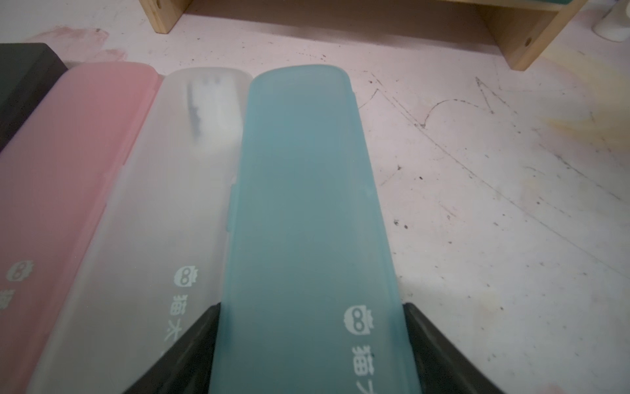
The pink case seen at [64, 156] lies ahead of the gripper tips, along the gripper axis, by 8.2 cm.
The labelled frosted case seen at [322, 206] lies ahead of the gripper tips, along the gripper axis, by 3.4 cm.
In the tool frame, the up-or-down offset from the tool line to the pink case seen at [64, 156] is 4.0 cm up.
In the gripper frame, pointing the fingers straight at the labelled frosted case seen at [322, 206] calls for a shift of 0.6 cm to the right and 3.2 cm up.
